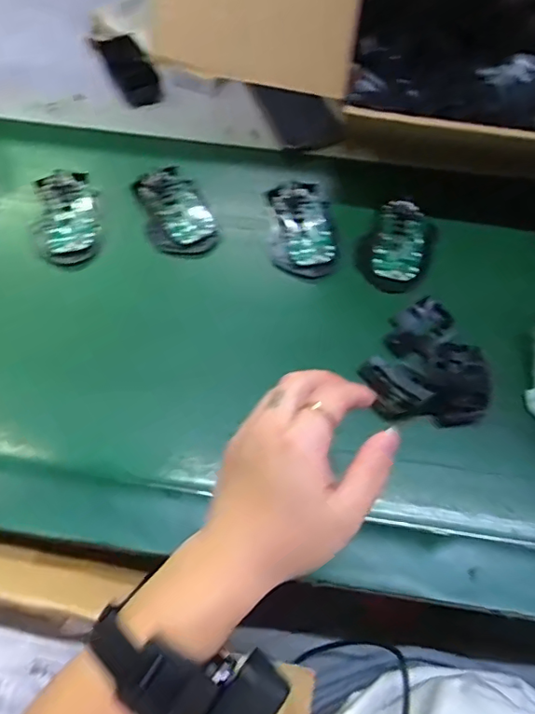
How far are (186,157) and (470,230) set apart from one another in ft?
1.07

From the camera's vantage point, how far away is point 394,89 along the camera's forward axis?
560 mm

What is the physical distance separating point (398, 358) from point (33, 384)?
0.43m

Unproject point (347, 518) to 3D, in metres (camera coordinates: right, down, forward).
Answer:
(0.044, 0.089, 0.305)

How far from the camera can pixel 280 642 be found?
1.834ft

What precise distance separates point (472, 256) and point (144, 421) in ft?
1.42

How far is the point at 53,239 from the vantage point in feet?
1.87

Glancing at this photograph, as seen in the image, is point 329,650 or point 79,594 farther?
point 329,650

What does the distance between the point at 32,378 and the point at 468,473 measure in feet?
1.61

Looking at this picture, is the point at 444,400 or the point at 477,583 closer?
the point at 477,583

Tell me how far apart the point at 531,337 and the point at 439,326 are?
25.6cm

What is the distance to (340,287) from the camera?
54.6cm

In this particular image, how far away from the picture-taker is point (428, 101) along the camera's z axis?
1.962ft

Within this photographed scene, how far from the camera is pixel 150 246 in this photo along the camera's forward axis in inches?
22.63

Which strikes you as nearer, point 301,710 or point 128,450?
point 301,710

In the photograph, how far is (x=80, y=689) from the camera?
278mm

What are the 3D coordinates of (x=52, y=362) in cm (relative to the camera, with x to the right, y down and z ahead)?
(-25.1, 0.6, 64.8)

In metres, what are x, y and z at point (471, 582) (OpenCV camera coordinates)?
(0.159, 0.176, 0.434)

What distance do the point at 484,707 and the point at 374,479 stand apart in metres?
0.21

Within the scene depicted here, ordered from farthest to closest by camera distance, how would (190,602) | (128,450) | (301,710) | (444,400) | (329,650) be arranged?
(128,450) > (329,650) > (444,400) > (301,710) > (190,602)

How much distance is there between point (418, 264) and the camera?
0.55 meters

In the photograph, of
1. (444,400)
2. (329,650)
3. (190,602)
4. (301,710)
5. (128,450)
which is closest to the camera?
(190,602)

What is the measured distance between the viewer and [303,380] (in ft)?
1.15
